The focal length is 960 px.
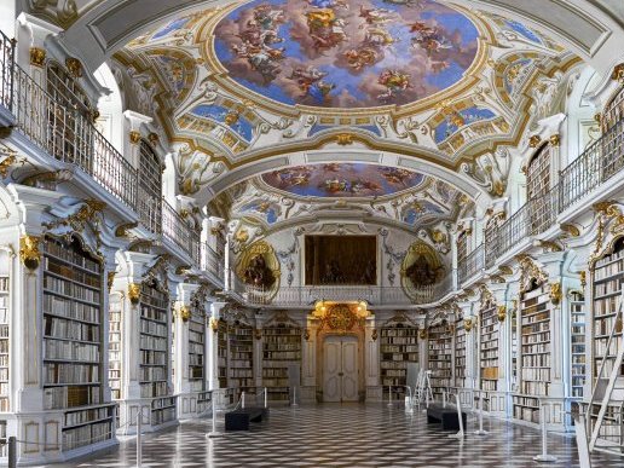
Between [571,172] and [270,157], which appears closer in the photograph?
[571,172]

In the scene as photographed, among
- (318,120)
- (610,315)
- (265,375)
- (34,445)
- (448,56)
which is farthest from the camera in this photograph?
(265,375)

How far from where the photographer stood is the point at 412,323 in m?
35.0

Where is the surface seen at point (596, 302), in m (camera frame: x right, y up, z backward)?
(4.65, -1.12, -15.57)

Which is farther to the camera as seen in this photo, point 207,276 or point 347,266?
point 347,266

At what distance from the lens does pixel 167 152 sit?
22112 millimetres

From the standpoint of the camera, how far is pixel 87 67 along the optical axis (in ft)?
47.2

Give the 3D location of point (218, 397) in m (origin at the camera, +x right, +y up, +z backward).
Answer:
(-2.74, -4.77, -28.21)

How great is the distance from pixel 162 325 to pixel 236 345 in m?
12.1

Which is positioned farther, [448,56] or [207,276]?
[207,276]

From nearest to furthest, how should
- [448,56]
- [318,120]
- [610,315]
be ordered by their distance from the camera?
[610,315] → [448,56] → [318,120]

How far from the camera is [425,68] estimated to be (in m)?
20.3

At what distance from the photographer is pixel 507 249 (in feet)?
71.5

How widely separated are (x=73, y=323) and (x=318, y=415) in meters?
12.4

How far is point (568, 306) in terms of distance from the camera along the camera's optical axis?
17.8 m

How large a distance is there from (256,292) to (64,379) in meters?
21.6

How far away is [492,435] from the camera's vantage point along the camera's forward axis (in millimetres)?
17252

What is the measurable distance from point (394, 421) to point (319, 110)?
7531mm

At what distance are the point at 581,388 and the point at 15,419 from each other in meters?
10.0

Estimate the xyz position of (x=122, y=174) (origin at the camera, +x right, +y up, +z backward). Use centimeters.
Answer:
(-332, 104, -1700)

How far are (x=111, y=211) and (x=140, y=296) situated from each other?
4435mm

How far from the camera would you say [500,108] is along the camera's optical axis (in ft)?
69.9

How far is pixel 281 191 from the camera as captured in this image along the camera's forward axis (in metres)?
31.7
